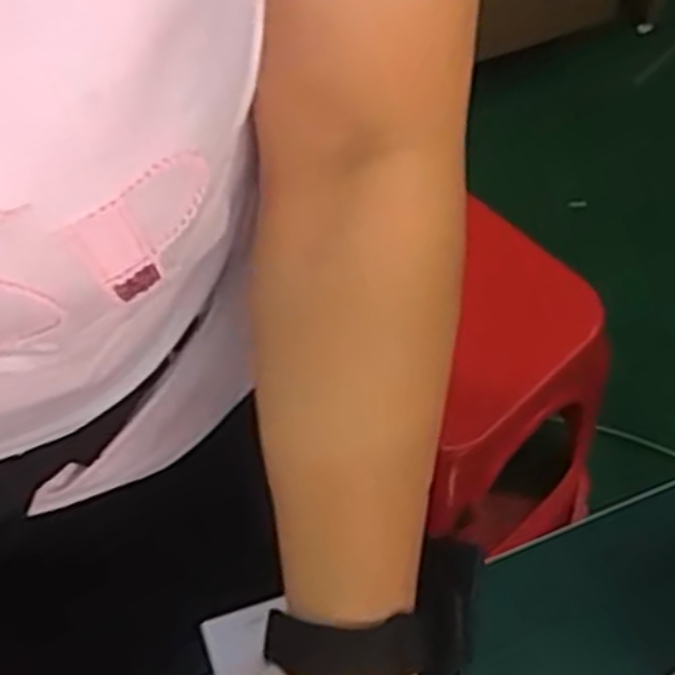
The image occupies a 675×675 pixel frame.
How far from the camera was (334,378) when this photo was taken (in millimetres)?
352

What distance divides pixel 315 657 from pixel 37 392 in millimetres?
145

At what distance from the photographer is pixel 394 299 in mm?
342

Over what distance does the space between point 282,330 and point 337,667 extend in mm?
133

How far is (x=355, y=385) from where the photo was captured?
34.8cm

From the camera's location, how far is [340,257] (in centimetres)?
34.1

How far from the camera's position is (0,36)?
6.95 inches

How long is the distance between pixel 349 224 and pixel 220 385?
0.146m

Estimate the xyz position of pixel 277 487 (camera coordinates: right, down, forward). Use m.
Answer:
(-0.023, 0.060, 0.370)

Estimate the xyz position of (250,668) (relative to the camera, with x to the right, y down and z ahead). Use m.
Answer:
(-0.041, 0.157, 0.434)

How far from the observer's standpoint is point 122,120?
0.200 metres

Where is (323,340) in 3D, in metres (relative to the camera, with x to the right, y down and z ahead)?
(-0.005, 0.002, 0.352)

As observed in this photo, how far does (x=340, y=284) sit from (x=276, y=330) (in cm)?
3.7

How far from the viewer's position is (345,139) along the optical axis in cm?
32.7

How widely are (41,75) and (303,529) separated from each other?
8.54 inches

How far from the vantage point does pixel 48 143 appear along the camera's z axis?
0.191 metres

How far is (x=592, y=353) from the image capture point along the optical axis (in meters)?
1.034
